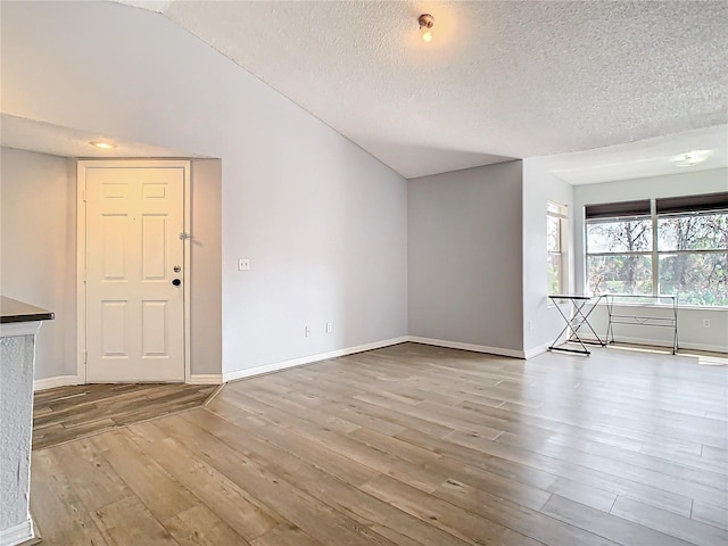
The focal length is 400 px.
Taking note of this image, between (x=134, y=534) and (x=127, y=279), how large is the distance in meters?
2.76

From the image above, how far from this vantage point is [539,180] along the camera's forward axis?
5.23 meters

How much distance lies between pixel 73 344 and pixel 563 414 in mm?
4285

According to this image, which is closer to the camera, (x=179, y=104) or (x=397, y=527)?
(x=397, y=527)

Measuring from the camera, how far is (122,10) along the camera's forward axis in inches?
125

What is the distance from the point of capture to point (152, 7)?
3.28 meters

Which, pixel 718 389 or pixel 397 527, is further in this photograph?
pixel 718 389

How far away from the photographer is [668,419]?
2824mm

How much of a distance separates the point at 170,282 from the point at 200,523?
264 centimetres

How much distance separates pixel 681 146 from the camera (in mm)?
4242

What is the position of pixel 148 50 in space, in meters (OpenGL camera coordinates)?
(-1.80, 1.86, -3.33)

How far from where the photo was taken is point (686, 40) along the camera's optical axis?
8.43ft

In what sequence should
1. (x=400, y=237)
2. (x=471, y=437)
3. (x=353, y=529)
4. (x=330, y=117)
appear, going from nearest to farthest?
(x=353, y=529), (x=471, y=437), (x=330, y=117), (x=400, y=237)

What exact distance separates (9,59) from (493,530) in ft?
13.3

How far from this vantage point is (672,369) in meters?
4.26

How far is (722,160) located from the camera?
485 cm

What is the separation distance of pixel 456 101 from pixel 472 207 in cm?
170

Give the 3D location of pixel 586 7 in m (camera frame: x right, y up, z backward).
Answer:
(1.37, 1.64, -2.46)

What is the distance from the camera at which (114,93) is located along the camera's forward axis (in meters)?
3.19

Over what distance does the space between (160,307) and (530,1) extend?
3866mm

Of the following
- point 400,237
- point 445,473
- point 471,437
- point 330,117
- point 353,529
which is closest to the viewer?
point 353,529

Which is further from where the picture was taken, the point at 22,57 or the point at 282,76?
the point at 282,76

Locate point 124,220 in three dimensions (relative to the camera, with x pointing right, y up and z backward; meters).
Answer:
(-2.29, 0.51, -3.81)
